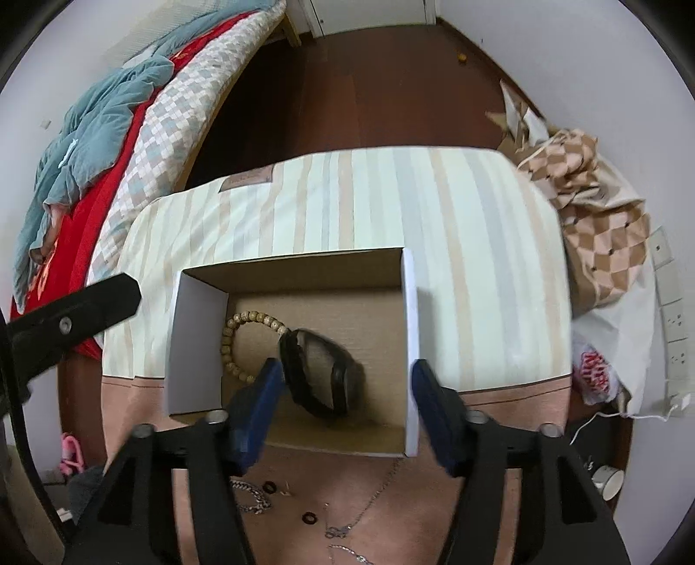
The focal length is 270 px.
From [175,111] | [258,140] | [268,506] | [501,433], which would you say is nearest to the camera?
[501,433]

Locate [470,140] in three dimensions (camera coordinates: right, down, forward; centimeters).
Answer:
(44.9, -55.8, 76.8)

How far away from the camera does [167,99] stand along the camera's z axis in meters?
0.430

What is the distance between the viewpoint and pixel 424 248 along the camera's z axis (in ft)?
0.734

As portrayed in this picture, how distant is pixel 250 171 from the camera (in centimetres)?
29.4

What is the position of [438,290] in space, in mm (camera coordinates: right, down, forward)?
(76, -5, 212)

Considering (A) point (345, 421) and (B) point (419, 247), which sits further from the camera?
(B) point (419, 247)

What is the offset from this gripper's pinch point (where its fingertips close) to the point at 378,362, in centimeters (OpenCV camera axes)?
(2.5, 1.6, 7.6)

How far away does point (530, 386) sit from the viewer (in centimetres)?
17.2

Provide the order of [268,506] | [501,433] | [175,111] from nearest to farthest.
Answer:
[501,433] < [268,506] < [175,111]

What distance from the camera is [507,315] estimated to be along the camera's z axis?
192mm

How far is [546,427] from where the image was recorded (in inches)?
2.37

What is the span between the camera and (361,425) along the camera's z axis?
0.642 ft

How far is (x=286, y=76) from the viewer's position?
112.8cm

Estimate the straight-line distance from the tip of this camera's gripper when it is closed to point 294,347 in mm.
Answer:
92

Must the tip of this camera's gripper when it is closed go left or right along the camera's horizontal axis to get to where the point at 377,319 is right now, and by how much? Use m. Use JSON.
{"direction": "right", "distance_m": 0.025}

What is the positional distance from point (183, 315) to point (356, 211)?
0.182 meters

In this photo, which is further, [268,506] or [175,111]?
[175,111]

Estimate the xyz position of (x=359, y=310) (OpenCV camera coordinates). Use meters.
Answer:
(0.011, 0.012, 0.219)

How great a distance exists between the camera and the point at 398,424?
19.0 centimetres

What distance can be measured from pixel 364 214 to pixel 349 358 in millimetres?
133

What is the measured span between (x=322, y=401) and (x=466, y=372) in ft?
0.382

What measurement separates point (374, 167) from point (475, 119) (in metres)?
0.909

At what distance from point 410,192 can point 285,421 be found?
0.776ft

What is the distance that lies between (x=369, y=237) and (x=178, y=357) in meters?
0.194

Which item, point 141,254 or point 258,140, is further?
point 258,140

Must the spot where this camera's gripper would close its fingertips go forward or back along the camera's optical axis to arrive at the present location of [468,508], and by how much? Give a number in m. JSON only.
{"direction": "back", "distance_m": 0.089}
